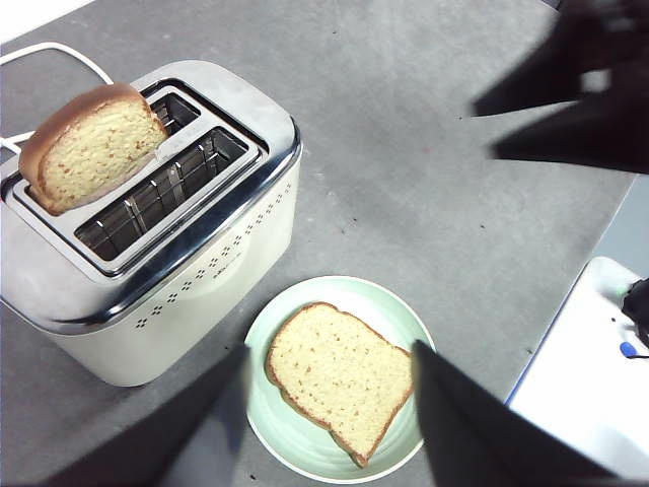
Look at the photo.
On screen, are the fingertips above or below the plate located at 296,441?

above

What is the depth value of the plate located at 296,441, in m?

around 0.429 m

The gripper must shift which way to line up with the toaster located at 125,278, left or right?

left

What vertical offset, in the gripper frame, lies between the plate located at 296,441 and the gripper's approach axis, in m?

0.251 m down

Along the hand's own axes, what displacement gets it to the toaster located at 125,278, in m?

0.138 m left; 0.058 m down; 0.175 m forward

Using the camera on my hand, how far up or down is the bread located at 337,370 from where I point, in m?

0.196 m down

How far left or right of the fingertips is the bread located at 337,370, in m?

0.004 m right

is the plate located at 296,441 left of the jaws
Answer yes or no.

yes

